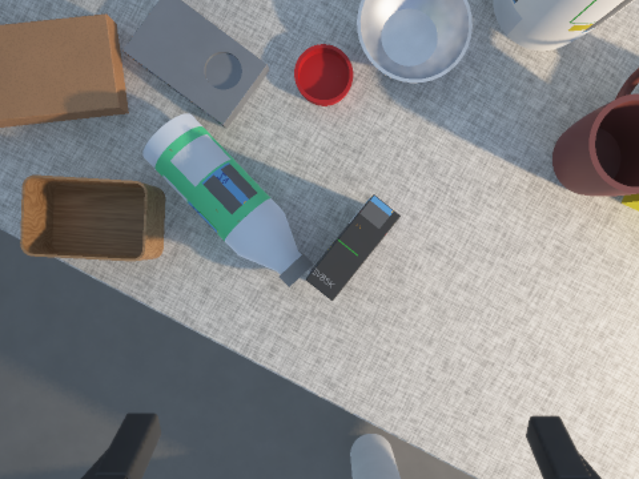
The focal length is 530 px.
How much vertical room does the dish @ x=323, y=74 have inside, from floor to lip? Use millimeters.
11mm.
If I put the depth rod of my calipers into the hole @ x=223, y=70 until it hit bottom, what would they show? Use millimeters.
4mm.
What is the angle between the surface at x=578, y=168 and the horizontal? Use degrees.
88°.
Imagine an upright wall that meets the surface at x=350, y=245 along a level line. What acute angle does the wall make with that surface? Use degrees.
90°.
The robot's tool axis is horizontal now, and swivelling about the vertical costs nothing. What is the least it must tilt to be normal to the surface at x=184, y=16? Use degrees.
90°.
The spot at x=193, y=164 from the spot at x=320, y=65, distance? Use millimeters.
152mm.
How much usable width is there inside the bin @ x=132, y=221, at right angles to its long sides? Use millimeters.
63mm.
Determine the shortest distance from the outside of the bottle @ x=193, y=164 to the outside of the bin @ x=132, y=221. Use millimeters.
13mm.
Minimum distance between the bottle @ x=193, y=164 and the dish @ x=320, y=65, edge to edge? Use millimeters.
86mm.
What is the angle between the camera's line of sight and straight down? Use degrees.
1°.
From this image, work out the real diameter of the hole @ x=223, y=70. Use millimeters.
33mm.
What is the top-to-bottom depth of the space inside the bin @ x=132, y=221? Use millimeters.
47mm.
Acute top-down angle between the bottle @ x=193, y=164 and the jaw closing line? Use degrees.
46°.
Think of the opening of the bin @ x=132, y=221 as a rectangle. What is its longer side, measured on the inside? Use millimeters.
98mm.
